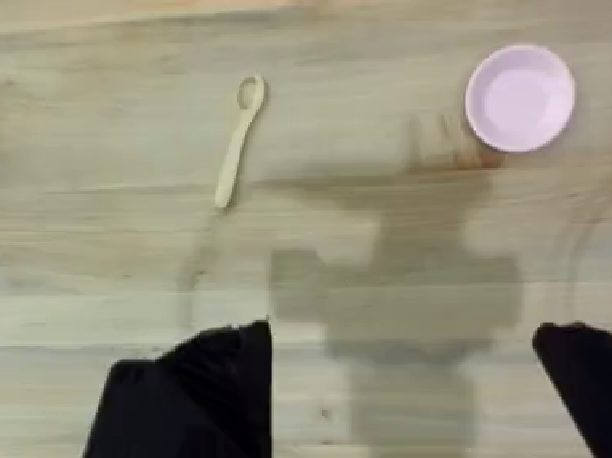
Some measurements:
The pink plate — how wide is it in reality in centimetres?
8.0
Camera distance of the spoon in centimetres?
47.8
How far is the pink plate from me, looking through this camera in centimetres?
44.6
